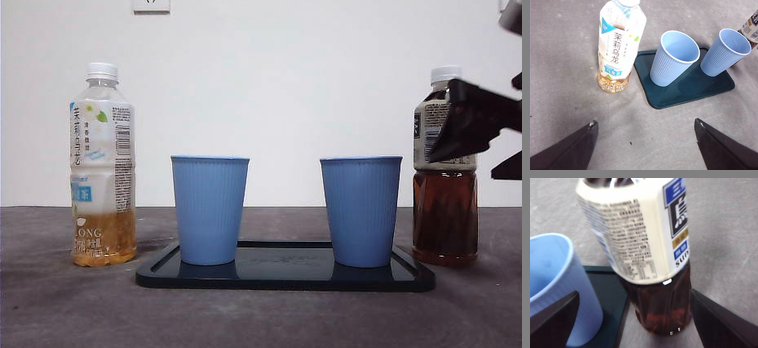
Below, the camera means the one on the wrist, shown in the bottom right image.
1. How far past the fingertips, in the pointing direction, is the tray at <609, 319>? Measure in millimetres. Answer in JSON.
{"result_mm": 78}
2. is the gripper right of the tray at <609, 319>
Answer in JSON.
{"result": true}
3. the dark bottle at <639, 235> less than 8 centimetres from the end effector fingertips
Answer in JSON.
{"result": true}
